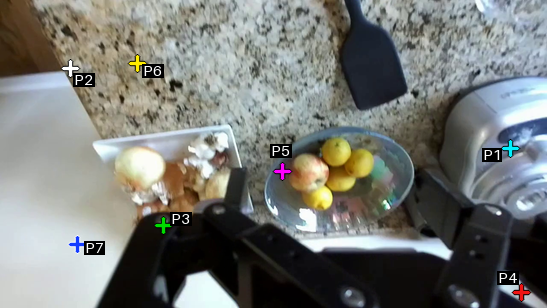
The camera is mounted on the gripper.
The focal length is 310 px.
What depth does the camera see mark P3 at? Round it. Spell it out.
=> four inches
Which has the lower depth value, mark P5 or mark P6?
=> mark P6
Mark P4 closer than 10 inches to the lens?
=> nope
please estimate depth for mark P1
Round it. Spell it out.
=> twenty-one inches
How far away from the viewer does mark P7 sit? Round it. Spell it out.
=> thirty-one inches
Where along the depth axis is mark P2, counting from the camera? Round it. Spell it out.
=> twenty-one inches
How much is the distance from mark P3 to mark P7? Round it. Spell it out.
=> thirty-three inches
